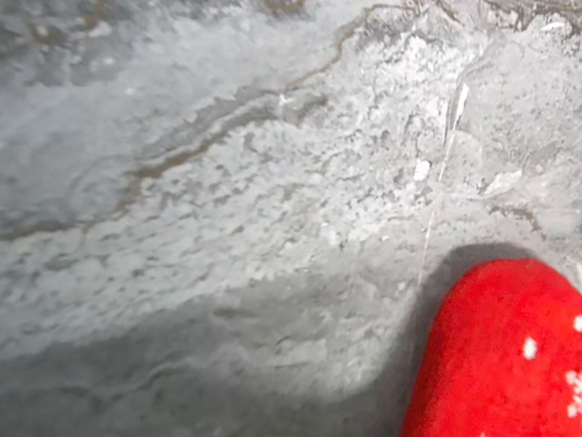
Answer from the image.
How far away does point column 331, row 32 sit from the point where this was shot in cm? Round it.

Somewhere near 13 centimetres.

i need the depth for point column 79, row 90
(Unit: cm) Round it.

12 centimetres from the camera.

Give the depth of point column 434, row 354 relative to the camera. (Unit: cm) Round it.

The depth is 10 centimetres.

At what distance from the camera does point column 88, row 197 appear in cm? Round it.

The depth is 11 centimetres.

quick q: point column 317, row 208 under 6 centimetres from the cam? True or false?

False.

